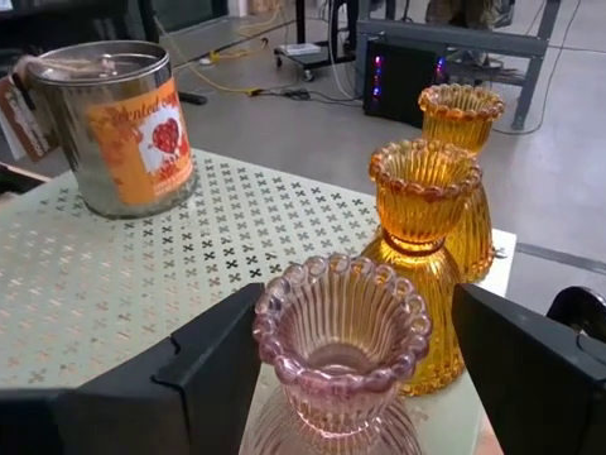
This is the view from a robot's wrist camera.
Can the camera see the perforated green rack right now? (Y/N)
Y
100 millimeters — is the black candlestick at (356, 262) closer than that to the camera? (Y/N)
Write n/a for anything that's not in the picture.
n/a
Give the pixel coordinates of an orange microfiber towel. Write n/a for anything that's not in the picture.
n/a
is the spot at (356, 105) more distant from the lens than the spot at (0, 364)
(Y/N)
Y
